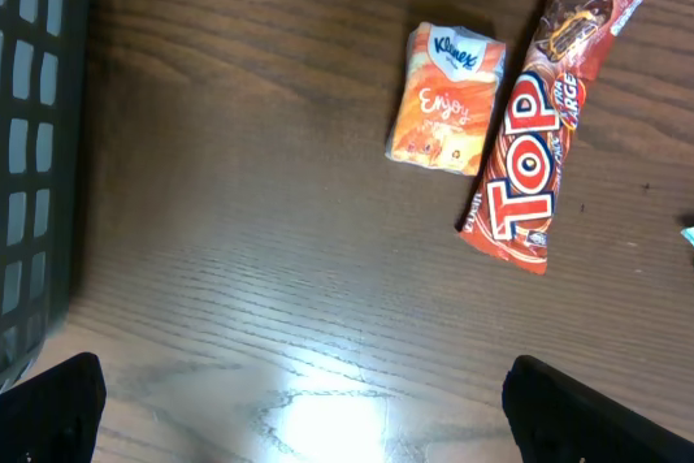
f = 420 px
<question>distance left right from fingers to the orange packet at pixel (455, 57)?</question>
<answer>Right 8.4 cm</answer>
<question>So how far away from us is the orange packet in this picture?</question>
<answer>22.6 cm</answer>
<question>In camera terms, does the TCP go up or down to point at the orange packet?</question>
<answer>Up</answer>
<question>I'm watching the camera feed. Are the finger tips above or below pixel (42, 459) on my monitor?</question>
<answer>Above</answer>
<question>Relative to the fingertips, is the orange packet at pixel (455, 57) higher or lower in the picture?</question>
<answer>Higher</answer>
